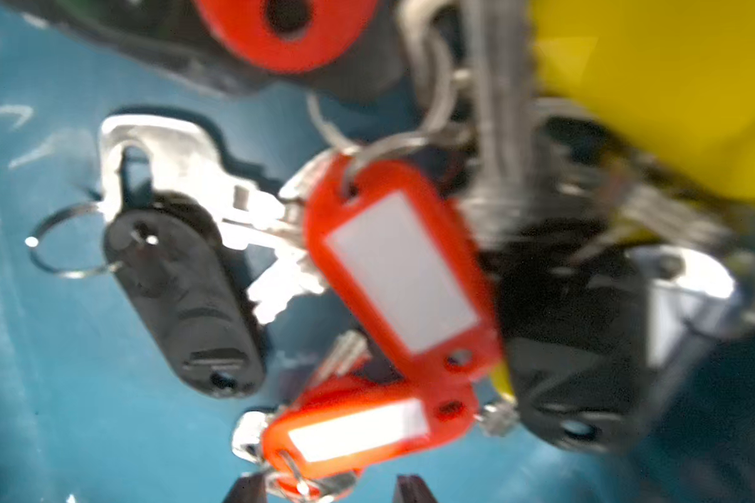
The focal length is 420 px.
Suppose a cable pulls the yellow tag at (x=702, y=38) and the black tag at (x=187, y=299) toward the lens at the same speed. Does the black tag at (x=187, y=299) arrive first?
no
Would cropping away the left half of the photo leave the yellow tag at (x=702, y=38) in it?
yes
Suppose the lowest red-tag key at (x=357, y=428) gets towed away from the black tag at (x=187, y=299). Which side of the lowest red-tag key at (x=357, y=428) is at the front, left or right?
right
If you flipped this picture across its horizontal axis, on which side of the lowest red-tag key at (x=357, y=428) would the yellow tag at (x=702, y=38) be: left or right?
right
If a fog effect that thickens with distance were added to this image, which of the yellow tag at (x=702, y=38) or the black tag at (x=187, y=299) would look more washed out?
the black tag
